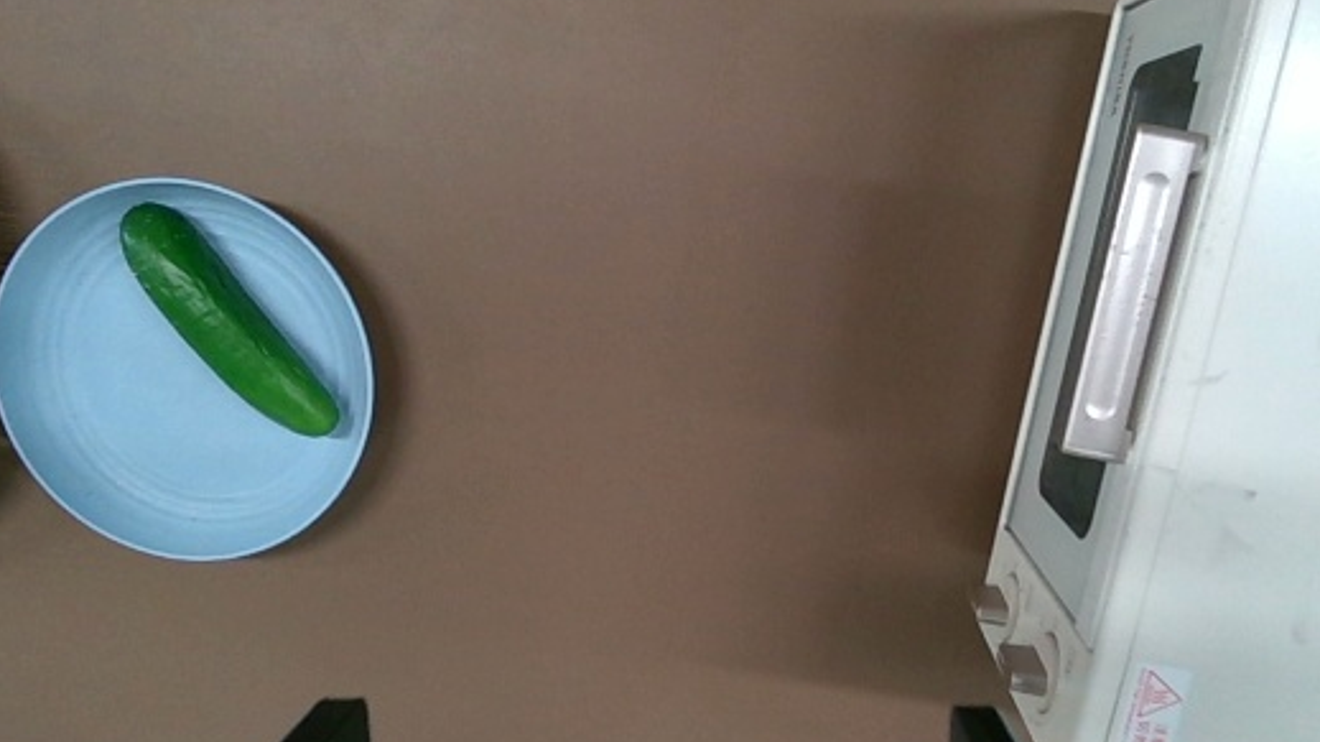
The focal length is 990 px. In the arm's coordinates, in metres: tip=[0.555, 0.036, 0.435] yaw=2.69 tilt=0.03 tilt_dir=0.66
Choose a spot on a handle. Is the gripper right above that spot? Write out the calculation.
Handle: at (1163, 164)
Going straight down, the gripper lands at: (738, 342)
Offset right in the image ~ 0.171 m
Offset up in the image ~ 0.092 m
Image right, in the arm's axes = (cos(yaw), sin(yaw)) = (cos(2.69), sin(2.69)) = (-0.900, 0.436)
Image up, in the arm's axes = (-sin(yaw), cos(yaw)) = (-0.436, -0.900)
Move = offset right * image right + offset up * image up = 0.171 * (-0.900, 0.436) + 0.092 * (-0.436, -0.900) = (-0.194, -0.008) m
Goal = tip + move = (0.555, 0.036) + (-0.194, -0.008) = (0.361, 0.028) m
Distance to move = sqrt((-0.194)**2 + (-0.008)**2) = 0.194 m
Lined up (within 0.02 m)? 0.194 >= 0.02, so no
